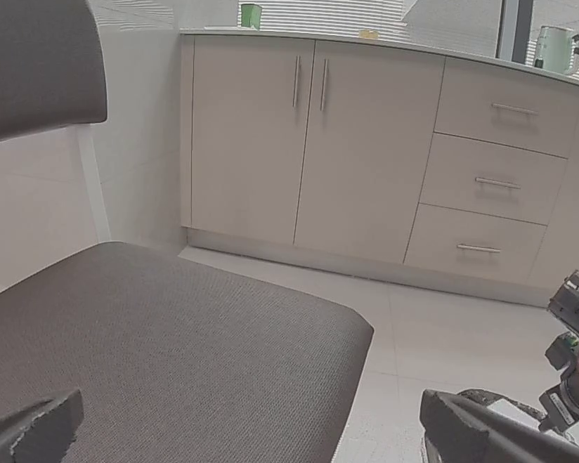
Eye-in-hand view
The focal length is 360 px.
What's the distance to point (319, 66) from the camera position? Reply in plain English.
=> Depth: 100.1 cm.
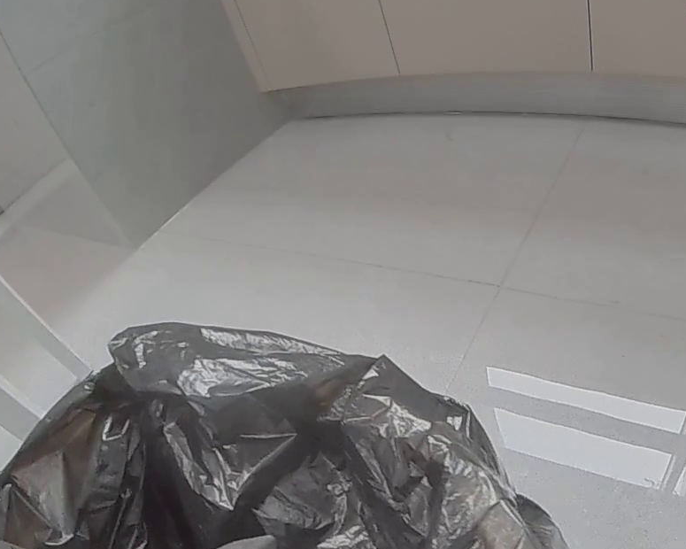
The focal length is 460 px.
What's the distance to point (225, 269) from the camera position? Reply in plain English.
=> Depth: 78.3 cm.
